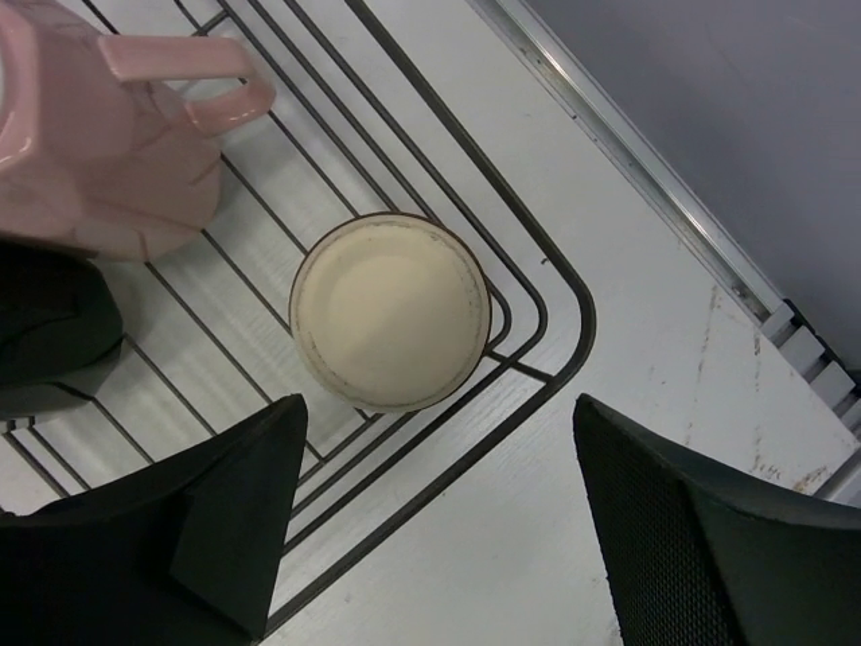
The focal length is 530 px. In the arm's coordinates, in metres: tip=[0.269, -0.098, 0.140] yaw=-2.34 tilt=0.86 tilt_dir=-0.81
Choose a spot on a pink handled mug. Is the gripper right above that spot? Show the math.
Pink handled mug: at (112, 168)
Where the gripper would land: (433, 386)
Error right in the image: about -0.102 m
Error up in the image: about 0.068 m
Image right, in the arm's axes = (cos(yaw), sin(yaw)) = (cos(-2.34), sin(-2.34)) = (-0.696, -0.718)
Image up, in the arm's axes = (-sin(yaw), cos(yaw)) = (0.718, -0.696)
Move = error right * image right + error up * image up = -0.102 * (-0.696, -0.718) + 0.068 * (0.718, -0.696) = (0.120, 0.026) m
New position = tip + move = (0.269, -0.098) + (0.120, 0.026) = (0.389, -0.072) m
Length of the move = sqrt(0.120^2 + 0.026^2) = 0.123 m
Lined up (within 0.02 m)? 0.123 >= 0.02, so no
